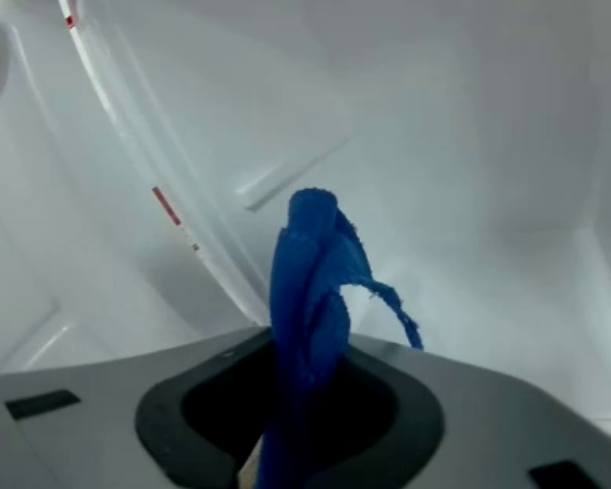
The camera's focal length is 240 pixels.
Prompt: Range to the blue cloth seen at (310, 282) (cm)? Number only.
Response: 9.0

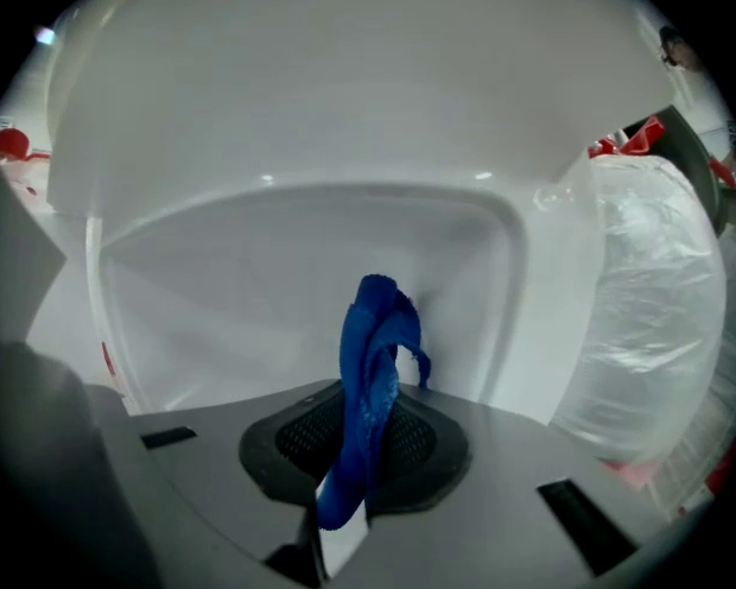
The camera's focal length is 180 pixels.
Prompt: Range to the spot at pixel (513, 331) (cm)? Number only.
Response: 17.9

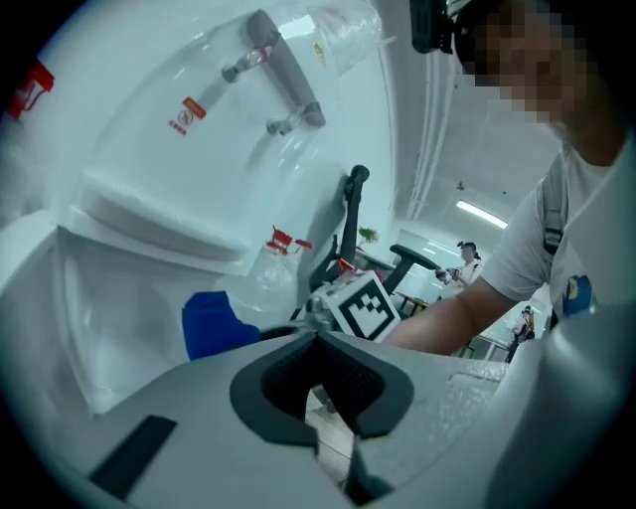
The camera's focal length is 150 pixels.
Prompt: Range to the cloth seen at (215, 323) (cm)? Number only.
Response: 12.6

